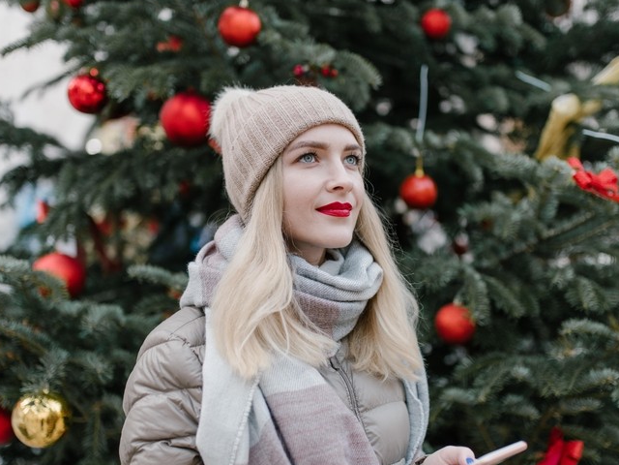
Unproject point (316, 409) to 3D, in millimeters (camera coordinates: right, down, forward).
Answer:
(14, 338, 1247)

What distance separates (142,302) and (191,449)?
3.22 ft

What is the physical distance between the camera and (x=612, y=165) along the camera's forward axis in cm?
178

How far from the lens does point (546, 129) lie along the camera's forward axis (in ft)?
7.60

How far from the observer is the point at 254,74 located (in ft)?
7.19

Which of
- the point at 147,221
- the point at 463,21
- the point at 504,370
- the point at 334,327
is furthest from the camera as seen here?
the point at 147,221

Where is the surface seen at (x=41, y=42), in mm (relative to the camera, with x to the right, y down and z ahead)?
(-853, -604, 2112)

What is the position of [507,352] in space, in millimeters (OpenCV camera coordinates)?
(617, 372, 2029)

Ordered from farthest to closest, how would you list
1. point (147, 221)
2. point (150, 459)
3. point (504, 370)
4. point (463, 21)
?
point (147, 221)
point (463, 21)
point (504, 370)
point (150, 459)

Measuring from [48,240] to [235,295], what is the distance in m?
1.42

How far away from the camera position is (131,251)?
2965 millimetres

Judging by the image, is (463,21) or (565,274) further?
(463,21)

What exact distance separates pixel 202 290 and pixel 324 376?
0.31m

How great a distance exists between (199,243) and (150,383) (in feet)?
5.00

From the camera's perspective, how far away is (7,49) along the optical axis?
2.10m

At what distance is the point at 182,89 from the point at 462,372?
1.39 meters

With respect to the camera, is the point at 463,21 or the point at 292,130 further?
the point at 463,21

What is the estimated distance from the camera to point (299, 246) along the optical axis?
4.83 ft

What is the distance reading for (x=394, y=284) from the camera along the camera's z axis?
157 cm

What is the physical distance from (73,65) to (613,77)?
1.96 meters

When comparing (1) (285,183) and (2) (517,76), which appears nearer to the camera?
(1) (285,183)

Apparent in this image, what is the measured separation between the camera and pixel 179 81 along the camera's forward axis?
7.38 feet

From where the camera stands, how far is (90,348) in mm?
1960
